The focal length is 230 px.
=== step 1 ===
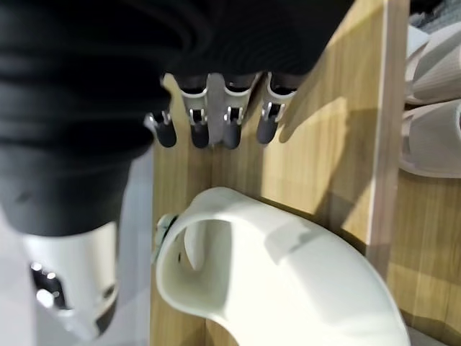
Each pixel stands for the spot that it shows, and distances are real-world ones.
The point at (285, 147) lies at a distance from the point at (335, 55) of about 5.9 cm.
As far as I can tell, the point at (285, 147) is 15.8 cm from the camera.
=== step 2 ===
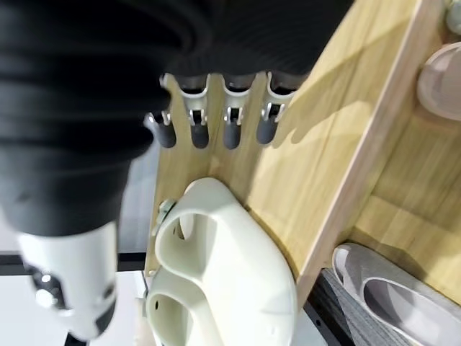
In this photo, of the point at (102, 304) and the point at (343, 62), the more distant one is the point at (343, 62).
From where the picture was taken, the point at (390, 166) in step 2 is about 39.7 cm away.
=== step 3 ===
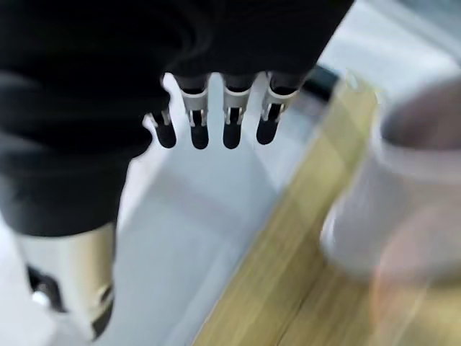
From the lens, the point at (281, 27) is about 6.1 cm away.
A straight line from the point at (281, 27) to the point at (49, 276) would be 9.2 cm long.
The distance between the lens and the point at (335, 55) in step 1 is 12.1 cm.
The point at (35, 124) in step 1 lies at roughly 4.6 cm from the camera.
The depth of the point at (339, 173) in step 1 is 12.2 cm.
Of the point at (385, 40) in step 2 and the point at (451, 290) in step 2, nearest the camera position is the point at (385, 40) in step 2.
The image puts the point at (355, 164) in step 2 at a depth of 11.3 cm.
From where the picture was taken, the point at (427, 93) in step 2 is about 33.7 cm away.
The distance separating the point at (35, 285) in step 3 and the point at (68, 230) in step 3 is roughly 2.2 cm.
